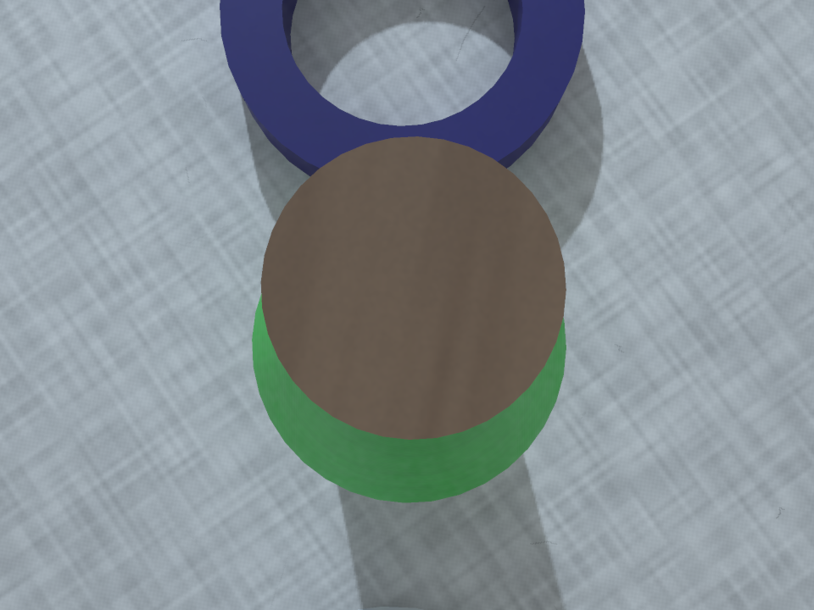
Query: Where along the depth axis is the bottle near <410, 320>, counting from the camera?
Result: 9.8 cm
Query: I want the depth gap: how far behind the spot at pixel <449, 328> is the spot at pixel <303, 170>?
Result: 23.5 cm
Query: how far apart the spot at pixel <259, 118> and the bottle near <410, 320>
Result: 22.7 cm
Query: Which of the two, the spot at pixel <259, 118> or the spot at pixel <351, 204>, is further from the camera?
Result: the spot at pixel <259, 118>
